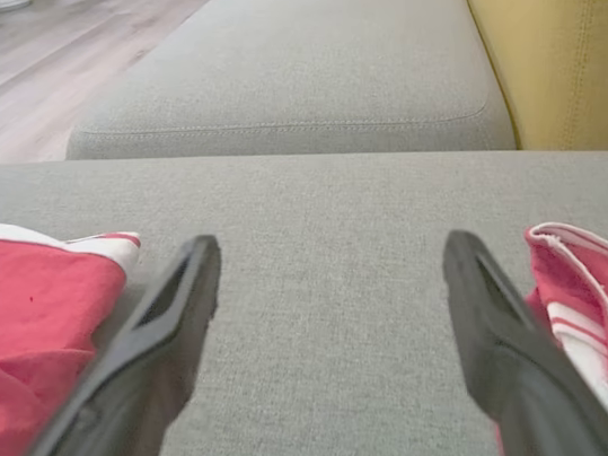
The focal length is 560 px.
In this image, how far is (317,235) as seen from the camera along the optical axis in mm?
360

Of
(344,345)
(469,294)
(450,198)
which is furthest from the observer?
(450,198)

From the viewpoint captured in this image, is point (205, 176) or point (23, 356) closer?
point (23, 356)

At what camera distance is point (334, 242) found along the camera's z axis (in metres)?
0.353

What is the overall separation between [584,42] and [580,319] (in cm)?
37.1

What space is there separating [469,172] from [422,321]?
0.176 meters

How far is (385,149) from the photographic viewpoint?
24.48 inches

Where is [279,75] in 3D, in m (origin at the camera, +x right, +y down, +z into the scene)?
(-0.031, -0.193, 0.696)

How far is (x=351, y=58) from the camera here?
70.7 cm

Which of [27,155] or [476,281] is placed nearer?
[476,281]

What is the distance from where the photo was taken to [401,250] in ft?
1.106

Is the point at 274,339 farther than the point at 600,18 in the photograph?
No

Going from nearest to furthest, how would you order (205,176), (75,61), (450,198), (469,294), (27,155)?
(469,294)
(450,198)
(205,176)
(27,155)
(75,61)

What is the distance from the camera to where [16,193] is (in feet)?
1.576

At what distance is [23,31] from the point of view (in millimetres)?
2716

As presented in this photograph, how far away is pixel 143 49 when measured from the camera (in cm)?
221.0

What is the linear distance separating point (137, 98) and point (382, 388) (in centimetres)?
57.4

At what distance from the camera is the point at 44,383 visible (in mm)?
245

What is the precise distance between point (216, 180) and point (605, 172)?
302 mm

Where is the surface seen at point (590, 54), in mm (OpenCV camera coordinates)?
(268, -162, 502)

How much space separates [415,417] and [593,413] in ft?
0.613

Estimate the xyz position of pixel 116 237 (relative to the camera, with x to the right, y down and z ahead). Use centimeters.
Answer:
(-10.7, 0.5, 32.3)

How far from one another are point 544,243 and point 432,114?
15.23 inches
